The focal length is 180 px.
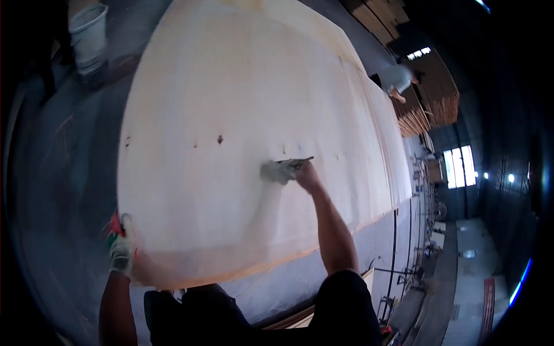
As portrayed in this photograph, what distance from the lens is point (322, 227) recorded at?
0.454 metres

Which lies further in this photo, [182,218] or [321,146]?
[321,146]

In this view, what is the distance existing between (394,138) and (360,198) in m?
1.043

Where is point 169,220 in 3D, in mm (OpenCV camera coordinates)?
(-282, 128, 407)

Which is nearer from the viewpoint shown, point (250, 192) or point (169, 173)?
point (169, 173)

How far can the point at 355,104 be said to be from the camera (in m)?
1.060

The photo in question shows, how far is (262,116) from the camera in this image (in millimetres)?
620

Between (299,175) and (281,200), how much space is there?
0.132 m

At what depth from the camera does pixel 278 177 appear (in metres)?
0.582

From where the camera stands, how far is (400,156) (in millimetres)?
1494

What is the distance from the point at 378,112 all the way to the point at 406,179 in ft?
2.665

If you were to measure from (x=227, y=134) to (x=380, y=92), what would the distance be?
1.722 m

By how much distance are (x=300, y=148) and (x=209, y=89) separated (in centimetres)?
41.4

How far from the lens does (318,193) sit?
1.596ft

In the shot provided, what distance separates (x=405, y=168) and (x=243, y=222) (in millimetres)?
1846

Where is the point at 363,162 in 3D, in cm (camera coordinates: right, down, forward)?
(54.5, -6.2, 97.0)

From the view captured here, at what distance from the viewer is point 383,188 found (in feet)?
3.561

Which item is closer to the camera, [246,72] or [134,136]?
[134,136]

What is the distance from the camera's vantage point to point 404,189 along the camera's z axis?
143.5 cm

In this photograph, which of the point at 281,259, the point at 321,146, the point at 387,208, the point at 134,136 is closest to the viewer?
the point at 134,136

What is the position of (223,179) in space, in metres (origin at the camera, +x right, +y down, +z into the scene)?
(-0.148, 0.018, 0.516)

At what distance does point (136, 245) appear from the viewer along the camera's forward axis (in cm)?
32.5

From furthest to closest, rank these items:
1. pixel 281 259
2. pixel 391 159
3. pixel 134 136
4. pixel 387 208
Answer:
pixel 391 159
pixel 387 208
pixel 281 259
pixel 134 136
